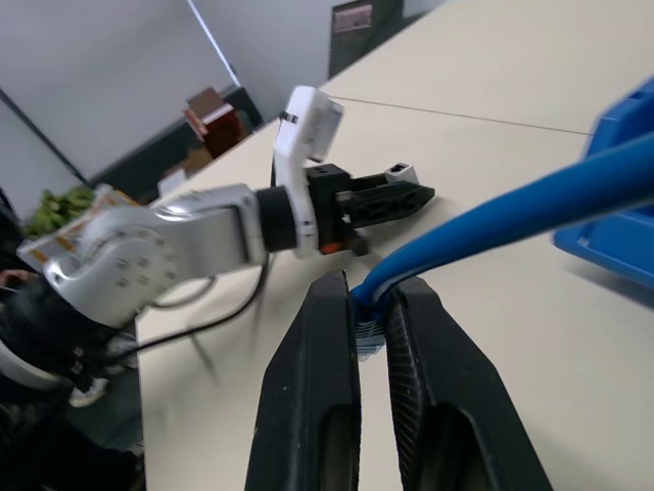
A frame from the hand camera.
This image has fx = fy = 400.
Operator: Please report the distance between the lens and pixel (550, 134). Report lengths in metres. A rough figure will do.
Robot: Approximately 0.31 m
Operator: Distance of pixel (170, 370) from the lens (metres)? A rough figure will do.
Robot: Approximately 0.31 m
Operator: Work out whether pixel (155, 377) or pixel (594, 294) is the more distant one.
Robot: Pixel (155, 377)
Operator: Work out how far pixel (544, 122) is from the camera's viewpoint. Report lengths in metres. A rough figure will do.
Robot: Approximately 0.33 m
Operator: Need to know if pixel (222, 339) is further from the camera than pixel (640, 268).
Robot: Yes
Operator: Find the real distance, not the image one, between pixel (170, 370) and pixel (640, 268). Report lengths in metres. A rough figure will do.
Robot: Approximately 0.30 m
